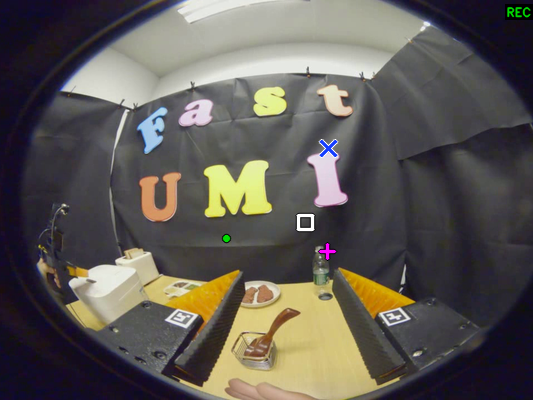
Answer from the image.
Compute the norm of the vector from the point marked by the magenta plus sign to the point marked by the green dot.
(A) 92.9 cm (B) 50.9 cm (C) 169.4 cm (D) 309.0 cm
(B)
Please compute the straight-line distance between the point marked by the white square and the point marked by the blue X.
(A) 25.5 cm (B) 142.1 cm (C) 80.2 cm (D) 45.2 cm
(D)
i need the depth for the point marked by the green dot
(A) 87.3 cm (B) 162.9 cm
(A)
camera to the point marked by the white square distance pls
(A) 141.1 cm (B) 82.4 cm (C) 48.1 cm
(B)
